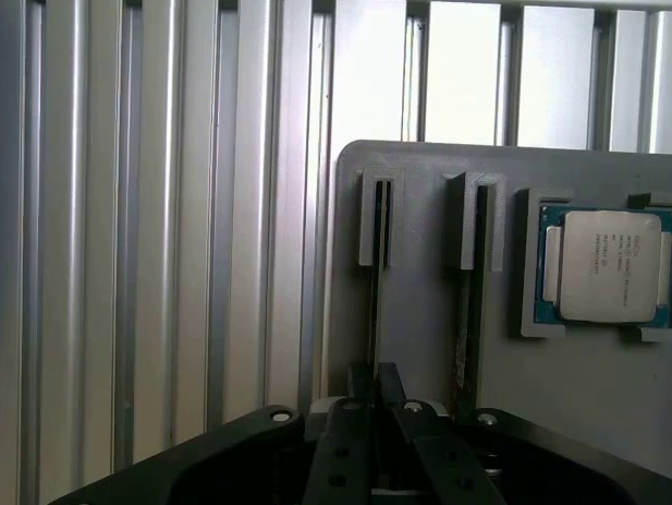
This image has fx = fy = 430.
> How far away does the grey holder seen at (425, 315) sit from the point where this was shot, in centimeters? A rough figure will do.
around 18 cm
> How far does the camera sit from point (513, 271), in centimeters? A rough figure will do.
around 17 cm
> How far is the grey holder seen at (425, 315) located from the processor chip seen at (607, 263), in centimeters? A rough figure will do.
around 7 cm
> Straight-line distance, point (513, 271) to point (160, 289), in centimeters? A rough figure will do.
around 15 cm
